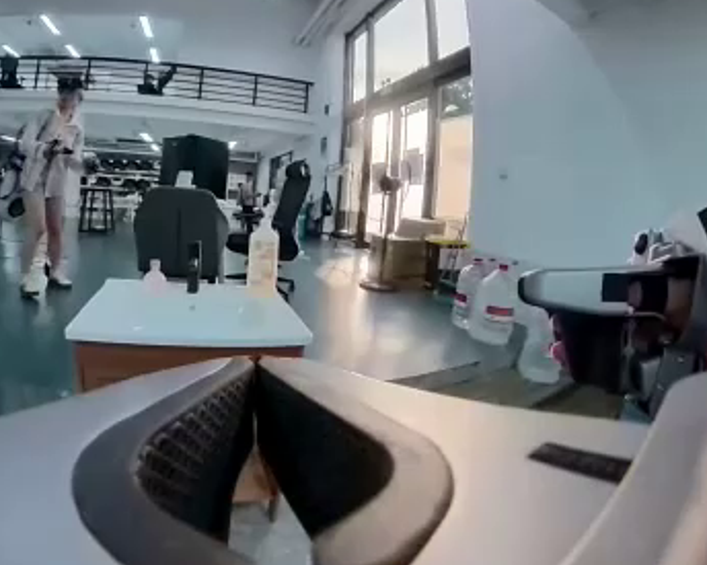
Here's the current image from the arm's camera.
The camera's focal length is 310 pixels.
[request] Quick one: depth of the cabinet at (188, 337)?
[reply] It's 0.70 m away.
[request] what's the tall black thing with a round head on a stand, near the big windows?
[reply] a pedestal fan
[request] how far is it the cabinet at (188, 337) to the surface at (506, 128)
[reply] Around 3.18 m, point to point.
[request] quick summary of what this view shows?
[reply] An open gripper-eye view of a large indoor workspace with a white sink on a wooden base, office chairs, big clear jugs on the floor, tall windows and a person standing at the left.
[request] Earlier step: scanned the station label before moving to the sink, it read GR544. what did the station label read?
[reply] The station label read GR544.
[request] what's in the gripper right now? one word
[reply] nothing
